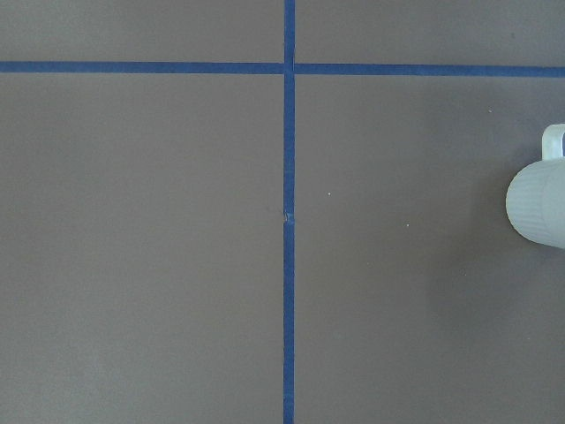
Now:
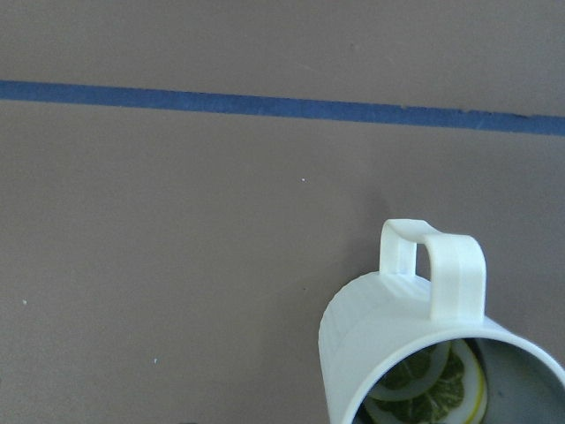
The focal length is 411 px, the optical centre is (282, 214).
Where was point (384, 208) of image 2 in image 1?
[537, 125]
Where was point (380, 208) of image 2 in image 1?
[535, 125]
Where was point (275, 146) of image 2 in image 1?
[473, 93]
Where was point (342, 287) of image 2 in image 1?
[518, 172]
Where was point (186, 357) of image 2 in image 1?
[426, 222]
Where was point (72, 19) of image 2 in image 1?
[356, 27]
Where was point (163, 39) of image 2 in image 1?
[408, 36]
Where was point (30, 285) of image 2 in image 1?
[333, 183]
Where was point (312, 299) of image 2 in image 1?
[499, 181]
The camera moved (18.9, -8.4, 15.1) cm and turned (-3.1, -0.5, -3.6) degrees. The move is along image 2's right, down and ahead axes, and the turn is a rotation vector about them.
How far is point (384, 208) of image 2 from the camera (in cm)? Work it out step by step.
Match in image 1: (537, 125)
Lens distortion: small
Without the rotation = (537, 125) rotated by (3.1, 0.5, 3.6) degrees = (551, 118)
Disparity in x = 551 - 384 = 167 px
Pixels from centre = 551 - 282 = 269 px
Depth = (focal length * move right - pixels from centre * move ahead) / disparity = (411 * 18.9 - 269 * 15.1) / 167 = (7767.9 - 4061.9) / 167 = 3706 / 167 = 22.2 cm
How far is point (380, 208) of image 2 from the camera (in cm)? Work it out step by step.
Match in image 1: (535, 125)
Lens distortion: small
Without the rotation = (535, 125) rotated by (3.1, 0.5, 3.6) degrees = (549, 117)
Disparity in x = 549 - 380 = 169 px
Pixels from centre = 549 - 282 = 267 px
Depth = (focal length * move right - pixels from centre * move ahead) / disparity = (411 * 18.9 - 267 * 15.1) / 169 = (7767.9 - 4031.7) / 169 = 3736.2 / 169 = 22.1 cm
